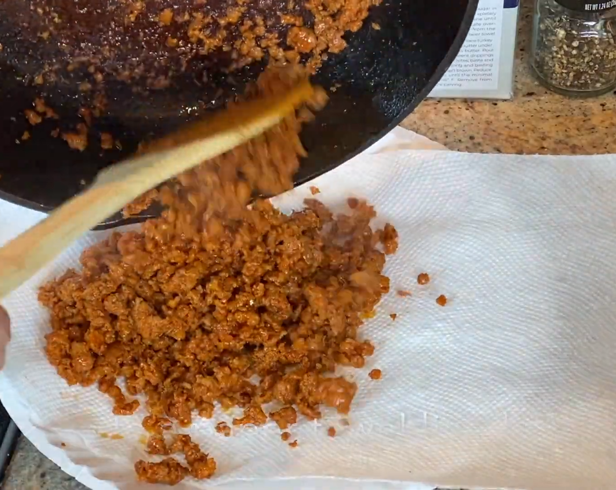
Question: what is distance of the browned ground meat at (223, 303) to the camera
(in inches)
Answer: approximately 21.4 in

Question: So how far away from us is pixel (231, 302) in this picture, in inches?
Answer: approximately 21.5 in

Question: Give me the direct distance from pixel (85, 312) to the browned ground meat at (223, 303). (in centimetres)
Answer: approximately 7.6 cm

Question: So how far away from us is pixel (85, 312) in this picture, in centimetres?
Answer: approximately 55.6 cm

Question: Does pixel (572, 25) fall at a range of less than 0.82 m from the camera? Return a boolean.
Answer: true

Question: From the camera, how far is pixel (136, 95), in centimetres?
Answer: approximately 54.8 cm

